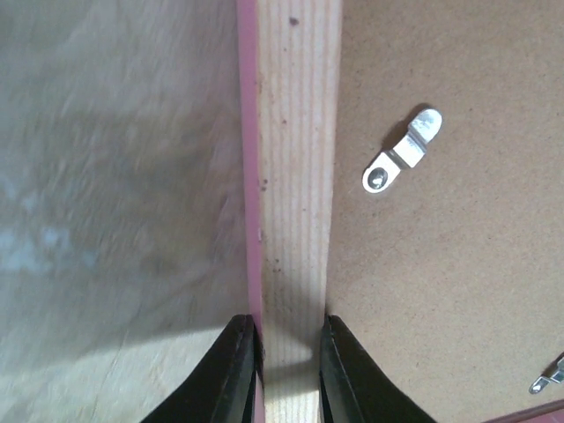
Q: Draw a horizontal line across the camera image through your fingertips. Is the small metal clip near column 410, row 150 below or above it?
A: Above.
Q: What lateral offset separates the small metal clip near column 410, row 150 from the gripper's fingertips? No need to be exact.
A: Right by 0.03 m.
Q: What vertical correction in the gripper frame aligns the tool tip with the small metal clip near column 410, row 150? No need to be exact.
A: Up by 0.05 m.
